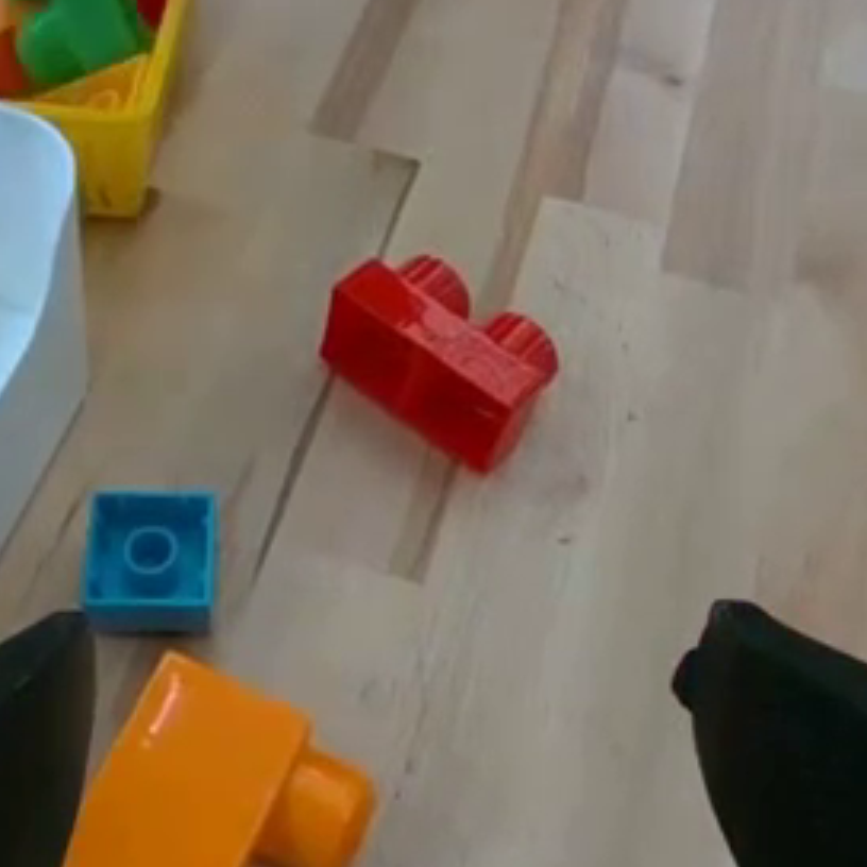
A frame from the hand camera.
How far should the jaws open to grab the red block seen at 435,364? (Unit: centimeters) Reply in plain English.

To grasp the red block seen at 435,364, the gripper must open about 4.2 centimeters.

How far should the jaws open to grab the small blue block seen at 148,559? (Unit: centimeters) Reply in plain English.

To grasp the small blue block seen at 148,559, the gripper must open about 3.3 centimeters.

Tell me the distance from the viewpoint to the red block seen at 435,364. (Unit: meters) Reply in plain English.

The red block seen at 435,364 is at a depth of 0.284 meters.

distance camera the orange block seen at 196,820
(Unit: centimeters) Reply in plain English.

The orange block seen at 196,820 sits 22.1 centimeters from the camera.

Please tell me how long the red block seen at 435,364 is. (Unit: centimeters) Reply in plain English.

The estimated length of the red block seen at 435,364 is 6.5 centimeters.

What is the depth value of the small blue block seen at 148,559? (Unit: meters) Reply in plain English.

Looking through the camera, the small blue block seen at 148,559 is about 0.268 meters away.

